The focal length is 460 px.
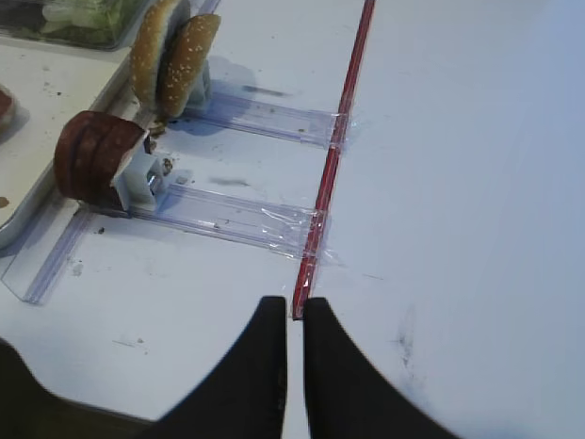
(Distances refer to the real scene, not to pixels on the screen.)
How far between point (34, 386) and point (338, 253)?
7.60 inches

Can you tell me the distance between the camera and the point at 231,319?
0.929 feet

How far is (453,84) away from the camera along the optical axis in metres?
0.42

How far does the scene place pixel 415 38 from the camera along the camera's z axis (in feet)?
1.50

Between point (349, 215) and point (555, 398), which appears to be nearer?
point (555, 398)

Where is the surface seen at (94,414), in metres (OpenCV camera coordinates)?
(-0.105, 0.103, 0.250)

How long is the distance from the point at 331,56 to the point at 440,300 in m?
0.25

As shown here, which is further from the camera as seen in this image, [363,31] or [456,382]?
[363,31]

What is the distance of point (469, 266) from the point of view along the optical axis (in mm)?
318

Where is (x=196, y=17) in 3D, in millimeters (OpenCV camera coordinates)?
(-70, -147, 333)

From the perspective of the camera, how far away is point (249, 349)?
8.6cm

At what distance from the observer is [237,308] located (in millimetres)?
288

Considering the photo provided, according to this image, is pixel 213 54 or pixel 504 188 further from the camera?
pixel 213 54

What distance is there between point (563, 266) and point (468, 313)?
8.5 centimetres

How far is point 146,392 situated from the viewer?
0.837 feet

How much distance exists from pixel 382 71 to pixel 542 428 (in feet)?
1.02

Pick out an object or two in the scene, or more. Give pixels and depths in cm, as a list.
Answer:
- red strip [334, 154]: 36.7 cm

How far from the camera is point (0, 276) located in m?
0.29
